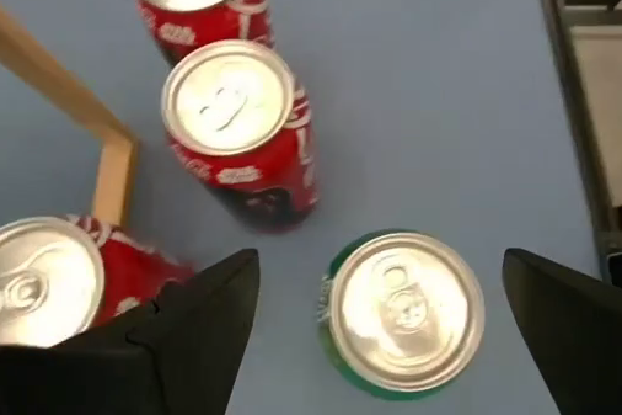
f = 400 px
### how much further forward from the fingertips to the upright green Sprite can near (402, 310)
In centimeters, please.
1.9 cm

### The upright green Sprite can near (402, 310): lateral and vertical shift needed to align the TCP? In centimeters, please.
1.0 cm to the right, 2.8 cm down

